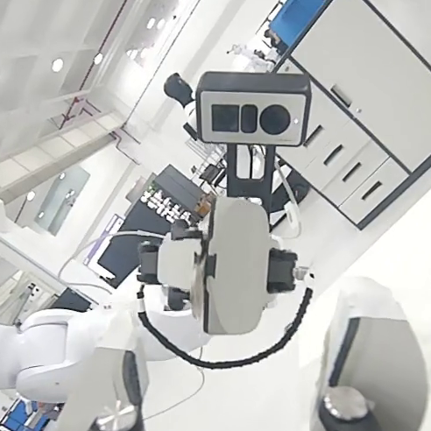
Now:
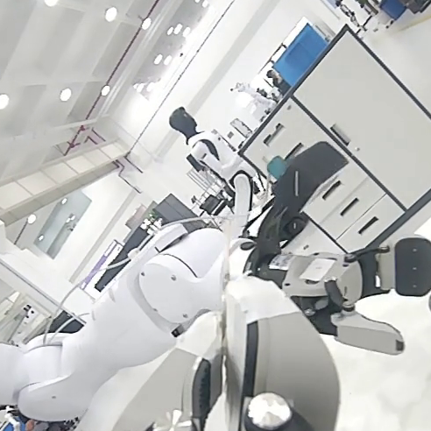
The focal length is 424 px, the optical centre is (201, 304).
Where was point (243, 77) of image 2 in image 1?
[240, 38]
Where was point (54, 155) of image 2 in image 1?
[49, 129]
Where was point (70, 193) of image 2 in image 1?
[68, 167]
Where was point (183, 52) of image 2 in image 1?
[176, 15]
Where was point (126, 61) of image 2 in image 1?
[118, 27]
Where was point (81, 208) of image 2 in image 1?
[80, 182]
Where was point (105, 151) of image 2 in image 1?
[101, 122]
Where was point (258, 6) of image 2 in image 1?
out of view
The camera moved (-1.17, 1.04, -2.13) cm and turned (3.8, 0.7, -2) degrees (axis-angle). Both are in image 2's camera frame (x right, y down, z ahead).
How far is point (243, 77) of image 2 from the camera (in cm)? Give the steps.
In image 1: (240, 38)
Lens distortion: small
Without the rotation = (240, 38) rotated by (-3.8, -0.7, 2) degrees = (242, 77)
Shift in x = 242 − 243 = -1 px, too small to triangulate
Estimated depth ≈ 525.9 cm
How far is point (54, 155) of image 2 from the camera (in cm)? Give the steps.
In image 1: (49, 129)
Lens distortion: small
Without the rotation = (49, 129) rotated by (-3.8, -0.7, 2) degrees = (53, 155)
Shift in x = 53 − 54 = -1 px, too small to triangulate
Estimated depth ≈ 548.3 cm
